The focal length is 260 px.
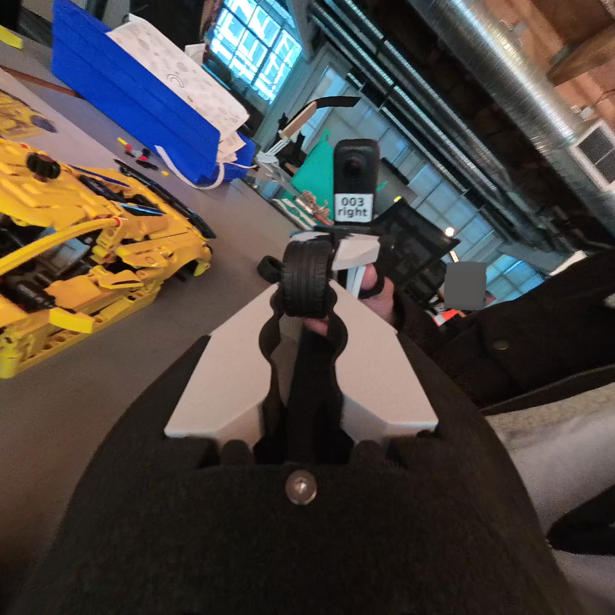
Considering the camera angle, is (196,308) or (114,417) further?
(196,308)

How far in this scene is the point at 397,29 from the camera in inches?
162.90

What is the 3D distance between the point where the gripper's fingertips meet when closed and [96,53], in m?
0.55

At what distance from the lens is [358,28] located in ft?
14.02

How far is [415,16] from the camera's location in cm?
379.6

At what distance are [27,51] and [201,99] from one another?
0.26 meters

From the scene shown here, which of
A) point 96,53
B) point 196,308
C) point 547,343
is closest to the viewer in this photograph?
point 196,308

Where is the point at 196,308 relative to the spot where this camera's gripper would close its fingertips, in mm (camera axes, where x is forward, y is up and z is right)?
(94, -15, -106)

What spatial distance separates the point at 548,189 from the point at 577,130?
8.396ft

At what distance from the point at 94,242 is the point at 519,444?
401 millimetres

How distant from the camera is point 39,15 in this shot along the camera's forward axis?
2653 millimetres

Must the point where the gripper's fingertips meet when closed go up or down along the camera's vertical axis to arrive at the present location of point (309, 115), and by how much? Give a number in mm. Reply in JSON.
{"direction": "up", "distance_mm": 1023}

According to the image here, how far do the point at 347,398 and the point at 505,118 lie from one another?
231.16 inches

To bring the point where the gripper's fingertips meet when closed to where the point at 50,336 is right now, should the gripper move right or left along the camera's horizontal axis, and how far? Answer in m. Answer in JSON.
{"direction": "left", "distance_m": 0.144}

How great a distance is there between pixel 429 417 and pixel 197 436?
58mm

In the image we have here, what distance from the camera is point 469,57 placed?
105.32 inches

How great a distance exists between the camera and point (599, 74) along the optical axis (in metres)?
2.82

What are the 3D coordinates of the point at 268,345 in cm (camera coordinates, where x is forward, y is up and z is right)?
(9.7, -1.4, -1.5)

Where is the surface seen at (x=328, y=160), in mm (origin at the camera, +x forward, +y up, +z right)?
(1289, 732, 105)

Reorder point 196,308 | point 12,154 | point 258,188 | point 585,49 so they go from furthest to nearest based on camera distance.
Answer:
point 585,49 → point 258,188 → point 196,308 → point 12,154

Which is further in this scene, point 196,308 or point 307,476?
point 196,308

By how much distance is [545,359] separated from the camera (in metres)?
0.28

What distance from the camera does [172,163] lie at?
1.463 ft

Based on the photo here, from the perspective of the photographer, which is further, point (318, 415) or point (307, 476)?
point (318, 415)

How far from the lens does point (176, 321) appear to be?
0.22 meters

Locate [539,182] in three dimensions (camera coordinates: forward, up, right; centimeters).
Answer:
(473.1, 229.3, 426.1)

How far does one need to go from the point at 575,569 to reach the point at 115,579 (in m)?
0.32
